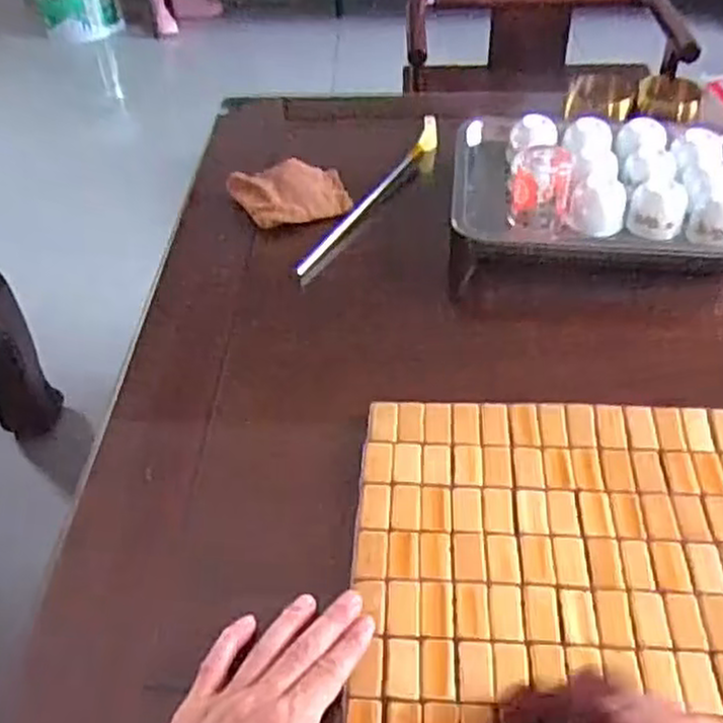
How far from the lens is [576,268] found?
2.573 feet

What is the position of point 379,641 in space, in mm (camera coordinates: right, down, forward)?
(11, 175, 481)

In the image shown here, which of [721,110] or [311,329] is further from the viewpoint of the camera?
[721,110]

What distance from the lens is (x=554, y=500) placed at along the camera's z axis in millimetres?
551

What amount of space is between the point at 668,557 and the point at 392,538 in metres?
0.185

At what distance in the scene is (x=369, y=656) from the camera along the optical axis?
18.65 inches

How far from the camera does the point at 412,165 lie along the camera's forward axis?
2.917ft

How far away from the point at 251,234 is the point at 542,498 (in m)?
0.417

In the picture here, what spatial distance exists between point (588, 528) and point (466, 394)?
279 millimetres

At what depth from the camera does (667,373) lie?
78.9cm

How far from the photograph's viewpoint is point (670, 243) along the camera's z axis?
73.3cm

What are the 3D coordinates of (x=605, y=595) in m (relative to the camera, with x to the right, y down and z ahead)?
(0.157, 0.151, 0.498)

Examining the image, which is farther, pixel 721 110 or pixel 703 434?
pixel 721 110

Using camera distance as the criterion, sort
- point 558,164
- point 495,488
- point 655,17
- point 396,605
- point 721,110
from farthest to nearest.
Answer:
point 655,17 → point 721,110 → point 558,164 → point 495,488 → point 396,605

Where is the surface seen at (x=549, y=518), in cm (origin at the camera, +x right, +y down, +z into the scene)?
(13.2, 11.0, 54.1)

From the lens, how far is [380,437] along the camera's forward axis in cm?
59.6

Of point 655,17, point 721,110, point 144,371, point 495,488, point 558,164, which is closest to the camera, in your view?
point 495,488

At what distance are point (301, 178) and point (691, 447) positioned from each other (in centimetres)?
50.5

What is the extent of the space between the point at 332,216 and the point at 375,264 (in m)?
0.080

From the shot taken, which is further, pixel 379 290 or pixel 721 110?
pixel 721 110

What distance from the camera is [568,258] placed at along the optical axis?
0.773m

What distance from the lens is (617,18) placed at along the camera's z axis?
5.385 feet

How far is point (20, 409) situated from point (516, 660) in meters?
1.097
